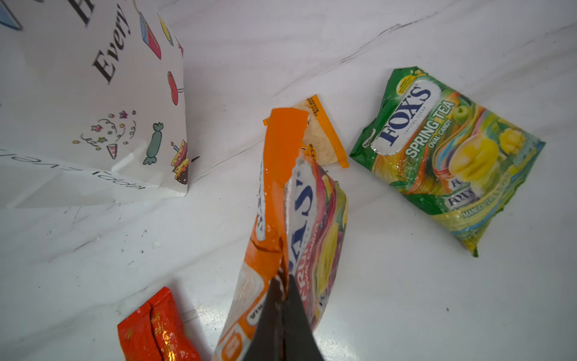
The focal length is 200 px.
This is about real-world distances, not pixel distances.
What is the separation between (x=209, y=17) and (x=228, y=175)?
26.3cm

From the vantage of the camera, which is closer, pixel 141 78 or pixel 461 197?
pixel 141 78

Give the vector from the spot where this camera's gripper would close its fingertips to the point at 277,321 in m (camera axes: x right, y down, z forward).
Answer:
(0.000, -0.004, -0.028)

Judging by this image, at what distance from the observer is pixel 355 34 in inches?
11.32

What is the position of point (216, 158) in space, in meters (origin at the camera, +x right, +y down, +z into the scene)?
(-0.089, -0.015, 0.279)

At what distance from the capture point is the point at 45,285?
28.0cm

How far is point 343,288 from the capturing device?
0.217 metres

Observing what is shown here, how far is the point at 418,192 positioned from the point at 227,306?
0.242 m

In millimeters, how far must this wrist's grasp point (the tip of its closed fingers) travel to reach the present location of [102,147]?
152

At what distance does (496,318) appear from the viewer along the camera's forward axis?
19.2cm

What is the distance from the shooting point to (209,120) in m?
0.295

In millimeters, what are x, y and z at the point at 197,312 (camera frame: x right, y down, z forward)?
(-99, 157, 238)

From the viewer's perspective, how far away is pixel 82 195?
204 mm

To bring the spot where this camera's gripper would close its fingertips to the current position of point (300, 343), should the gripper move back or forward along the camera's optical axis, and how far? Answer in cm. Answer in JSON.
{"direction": "back", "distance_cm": 3.6}

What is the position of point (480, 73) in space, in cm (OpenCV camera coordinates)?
(24.3, -11.0, 24.6)

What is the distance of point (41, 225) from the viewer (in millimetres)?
304

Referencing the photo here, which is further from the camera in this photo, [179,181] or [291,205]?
[179,181]

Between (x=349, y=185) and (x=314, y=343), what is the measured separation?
0.654 ft

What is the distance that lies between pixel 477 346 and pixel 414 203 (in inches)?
5.15

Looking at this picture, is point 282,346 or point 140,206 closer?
point 282,346

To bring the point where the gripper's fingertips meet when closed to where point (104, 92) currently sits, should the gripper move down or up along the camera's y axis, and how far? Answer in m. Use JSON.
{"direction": "up", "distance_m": 0.098}

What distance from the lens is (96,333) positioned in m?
0.252

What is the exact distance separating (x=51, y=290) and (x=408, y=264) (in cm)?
45.8

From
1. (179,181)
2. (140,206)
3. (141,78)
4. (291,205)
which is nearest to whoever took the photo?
(291,205)

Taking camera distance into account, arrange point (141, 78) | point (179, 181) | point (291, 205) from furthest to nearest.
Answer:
point (179, 181), point (141, 78), point (291, 205)

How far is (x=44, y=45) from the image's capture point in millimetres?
98

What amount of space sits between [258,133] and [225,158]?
2.19 inches
